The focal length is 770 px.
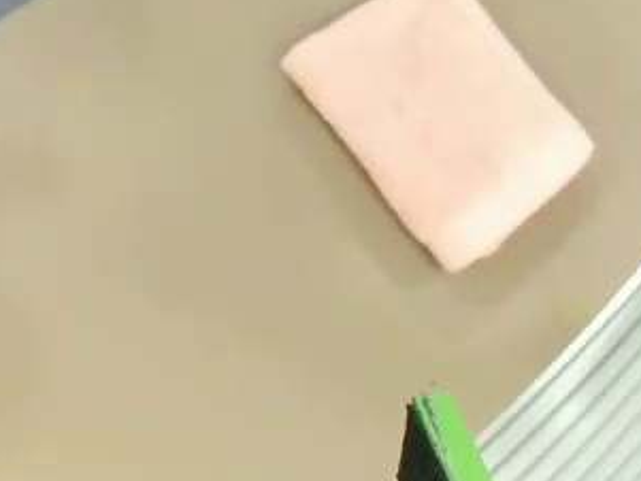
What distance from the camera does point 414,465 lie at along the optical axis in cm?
13.3

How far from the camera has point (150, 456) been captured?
2.091 ft

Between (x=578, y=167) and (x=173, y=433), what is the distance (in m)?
0.442

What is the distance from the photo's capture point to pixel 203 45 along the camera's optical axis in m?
0.723

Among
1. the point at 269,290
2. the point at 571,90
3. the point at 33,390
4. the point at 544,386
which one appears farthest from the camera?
the point at 544,386

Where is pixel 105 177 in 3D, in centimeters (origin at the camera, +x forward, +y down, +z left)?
(67.7, -5.7, 19.3)

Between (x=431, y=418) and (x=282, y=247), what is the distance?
0.573m

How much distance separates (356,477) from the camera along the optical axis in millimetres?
672

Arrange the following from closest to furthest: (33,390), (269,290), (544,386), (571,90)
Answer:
(33,390) → (269,290) → (571,90) → (544,386)

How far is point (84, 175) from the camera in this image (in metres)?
0.674

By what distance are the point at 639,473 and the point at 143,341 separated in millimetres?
634

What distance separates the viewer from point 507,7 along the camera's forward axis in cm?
80.5

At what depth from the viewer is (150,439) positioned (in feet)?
2.099

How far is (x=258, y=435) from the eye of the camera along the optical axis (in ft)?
2.170

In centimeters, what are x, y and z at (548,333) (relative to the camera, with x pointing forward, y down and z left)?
(73.9, 9.1, -22.6)

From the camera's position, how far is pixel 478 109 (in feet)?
2.310

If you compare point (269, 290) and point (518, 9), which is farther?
point (518, 9)

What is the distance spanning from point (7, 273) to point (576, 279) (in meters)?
0.546

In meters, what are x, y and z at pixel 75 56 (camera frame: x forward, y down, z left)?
(0.695, -0.176, 0.231)

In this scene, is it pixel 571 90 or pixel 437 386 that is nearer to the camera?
pixel 437 386

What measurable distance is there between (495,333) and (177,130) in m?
0.355

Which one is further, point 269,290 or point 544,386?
point 544,386

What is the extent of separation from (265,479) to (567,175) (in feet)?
1.277
